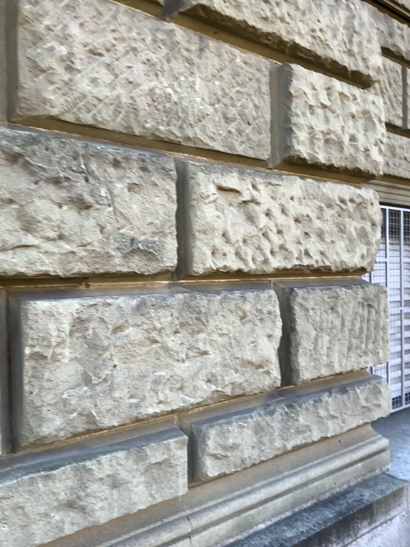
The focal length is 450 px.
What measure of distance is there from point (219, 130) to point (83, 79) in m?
0.60

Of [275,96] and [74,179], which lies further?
[275,96]

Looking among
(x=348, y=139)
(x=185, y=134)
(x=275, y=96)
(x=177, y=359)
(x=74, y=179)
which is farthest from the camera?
(x=348, y=139)

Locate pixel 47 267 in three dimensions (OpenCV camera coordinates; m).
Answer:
(-0.47, 0.00, 1.36)

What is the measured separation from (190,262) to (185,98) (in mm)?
646

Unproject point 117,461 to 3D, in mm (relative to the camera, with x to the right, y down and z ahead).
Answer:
(-282, 632, 1471)

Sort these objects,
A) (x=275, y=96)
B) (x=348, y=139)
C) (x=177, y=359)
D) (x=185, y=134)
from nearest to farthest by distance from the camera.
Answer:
1. (x=177, y=359)
2. (x=185, y=134)
3. (x=275, y=96)
4. (x=348, y=139)

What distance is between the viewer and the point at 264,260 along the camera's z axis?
1937 mm

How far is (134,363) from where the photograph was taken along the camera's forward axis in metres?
1.53

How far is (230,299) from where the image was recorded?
70.4 inches

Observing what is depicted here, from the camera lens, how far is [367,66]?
2.50 m

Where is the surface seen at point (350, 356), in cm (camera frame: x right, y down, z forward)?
(74, 45, 228)

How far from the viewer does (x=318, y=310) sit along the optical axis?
213 centimetres

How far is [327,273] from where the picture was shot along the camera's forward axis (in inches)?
89.6

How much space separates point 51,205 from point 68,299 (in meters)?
0.30

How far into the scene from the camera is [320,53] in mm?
2209

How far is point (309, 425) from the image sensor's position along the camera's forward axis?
2084mm

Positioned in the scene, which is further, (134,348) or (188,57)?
(188,57)

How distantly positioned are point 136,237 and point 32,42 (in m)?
0.68

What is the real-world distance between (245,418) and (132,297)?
0.71 m

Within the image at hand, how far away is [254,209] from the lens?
74.7 inches

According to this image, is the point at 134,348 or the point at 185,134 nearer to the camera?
the point at 134,348

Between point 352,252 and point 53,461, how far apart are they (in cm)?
169
